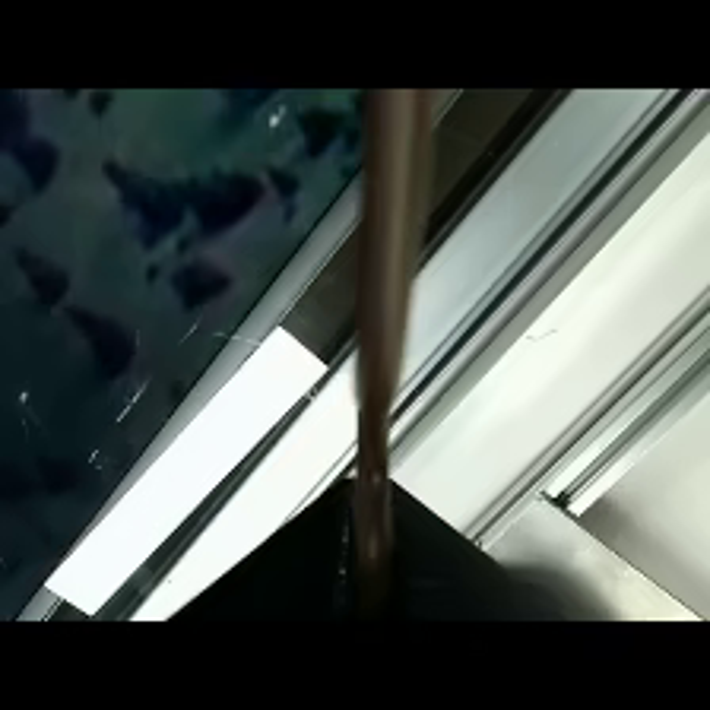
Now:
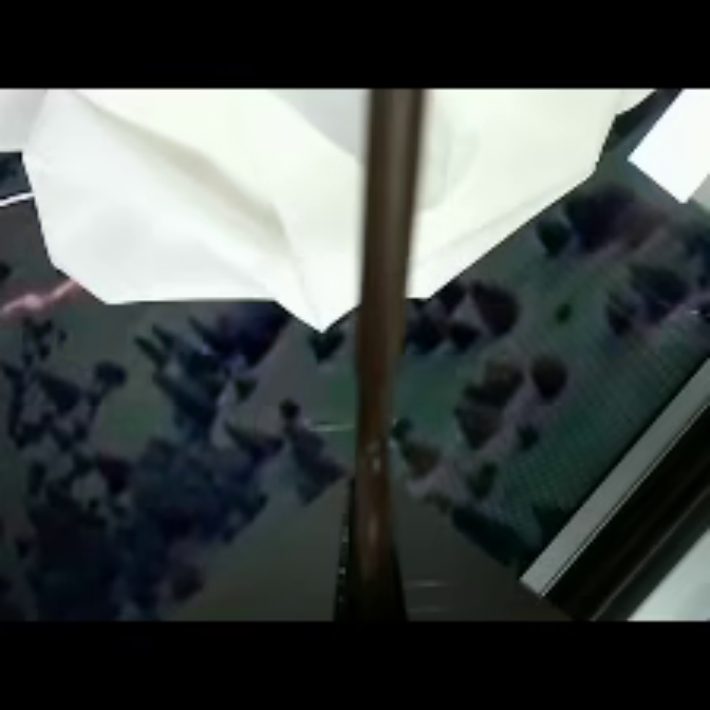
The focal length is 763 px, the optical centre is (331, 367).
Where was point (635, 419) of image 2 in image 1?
out of view
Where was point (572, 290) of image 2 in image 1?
out of view
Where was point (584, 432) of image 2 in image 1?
out of view
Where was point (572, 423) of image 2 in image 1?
out of view
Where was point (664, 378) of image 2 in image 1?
out of view
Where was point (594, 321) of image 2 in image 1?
out of view
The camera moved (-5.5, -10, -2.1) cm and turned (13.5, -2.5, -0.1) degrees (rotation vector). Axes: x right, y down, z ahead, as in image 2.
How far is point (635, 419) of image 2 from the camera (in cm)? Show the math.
Match in image 1: out of view, so can't triangulate
Estimated depth ~ 29.3 cm
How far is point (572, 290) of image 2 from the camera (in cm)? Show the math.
Match in image 1: out of view, so can't triangulate
Estimated depth ~ 28.7 cm
